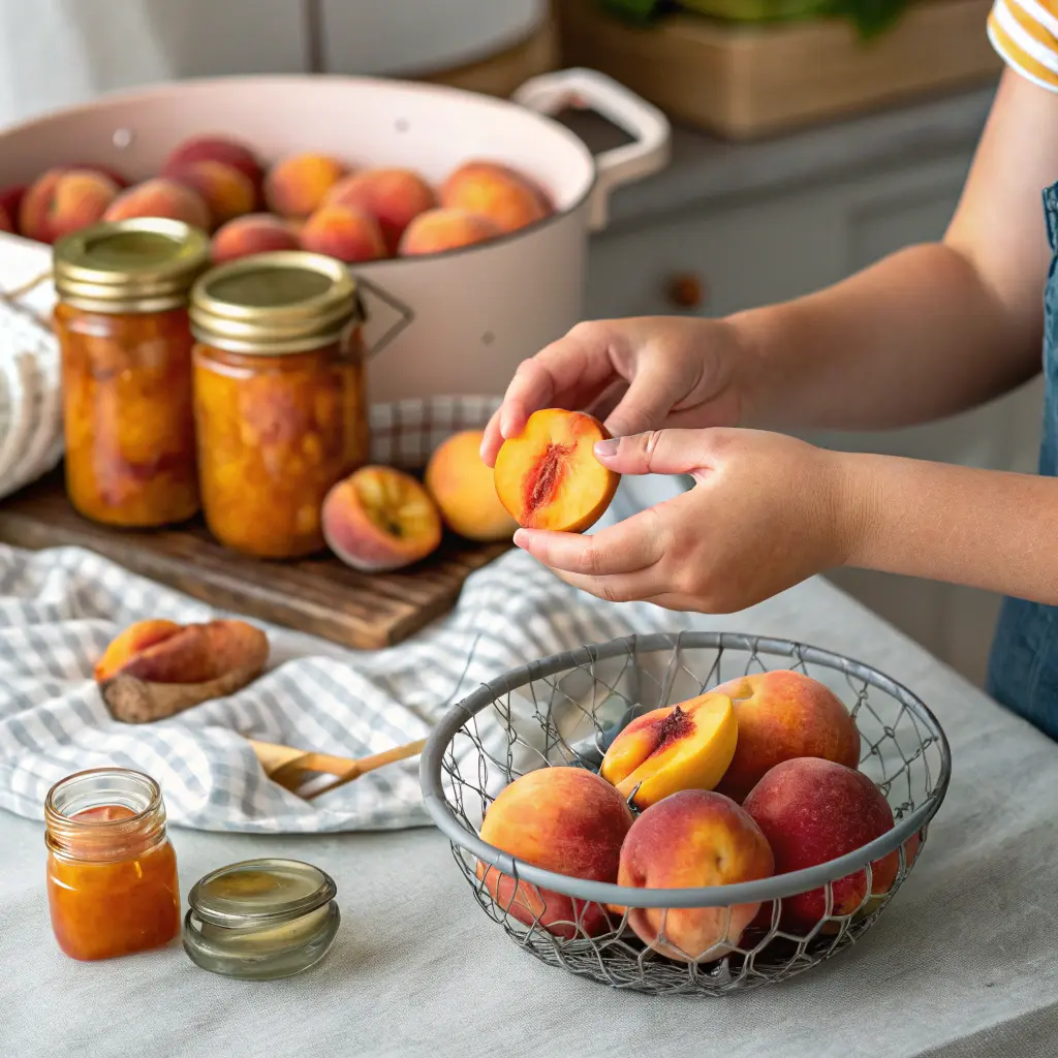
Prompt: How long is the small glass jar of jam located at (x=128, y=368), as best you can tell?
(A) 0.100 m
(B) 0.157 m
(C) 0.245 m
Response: B

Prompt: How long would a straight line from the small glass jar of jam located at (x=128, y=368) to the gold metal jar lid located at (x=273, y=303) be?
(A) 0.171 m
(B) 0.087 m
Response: B

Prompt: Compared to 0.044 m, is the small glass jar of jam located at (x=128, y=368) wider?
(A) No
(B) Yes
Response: B

